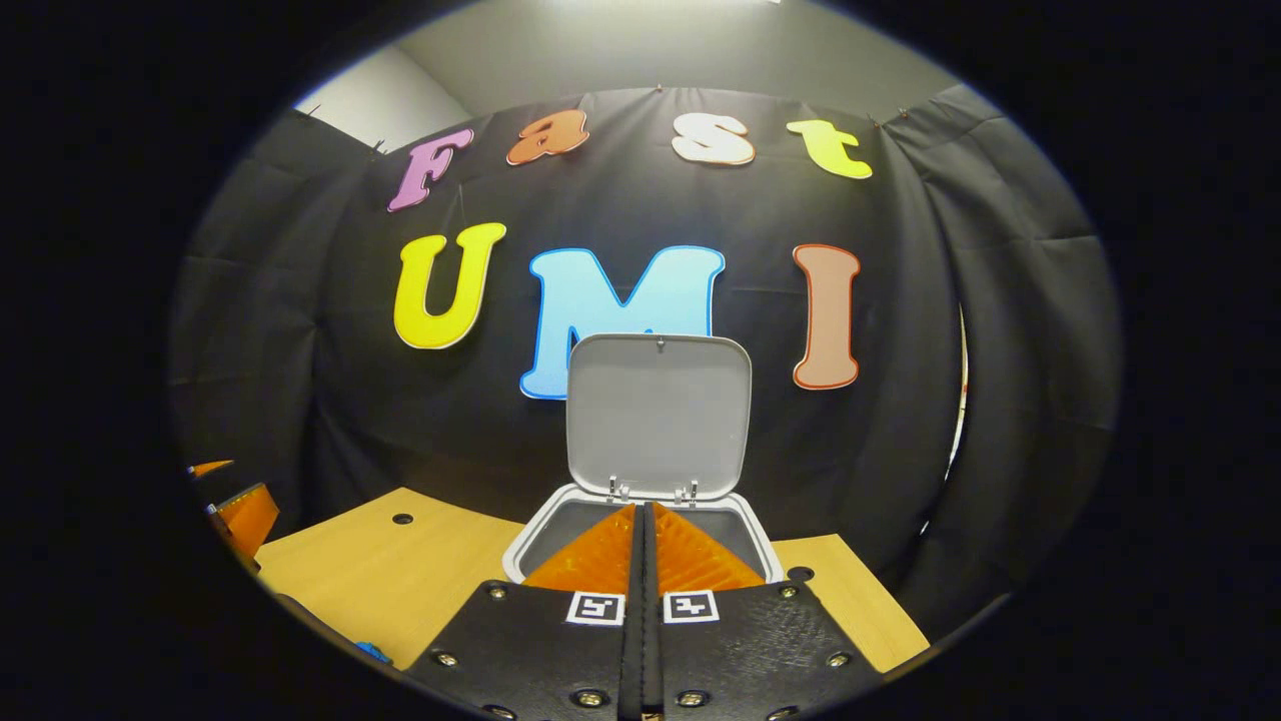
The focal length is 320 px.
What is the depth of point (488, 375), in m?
0.550
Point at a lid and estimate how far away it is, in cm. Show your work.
Location: (661, 387)
Edges: (566, 411), (747, 421)
Size in the image = sqrt((747 - 566)**2 + (421 - 411)**2) = 181 px
Real size ~ 18.2 cm
Depth = focal length * real size / size in the image = 320 * 18.2 / 181 = 32.2 cm
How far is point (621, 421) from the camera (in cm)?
31.2
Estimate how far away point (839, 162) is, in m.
0.480
